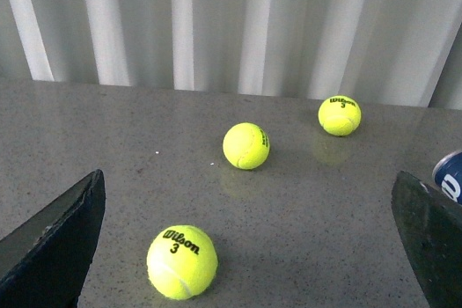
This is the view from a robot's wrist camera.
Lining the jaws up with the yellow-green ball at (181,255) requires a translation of 4 centimetres to the left and 20 centimetres down.
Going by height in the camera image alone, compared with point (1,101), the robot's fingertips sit lower.
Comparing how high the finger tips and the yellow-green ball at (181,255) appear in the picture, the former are higher.
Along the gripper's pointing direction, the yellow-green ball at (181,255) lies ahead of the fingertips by 13 centimetres.
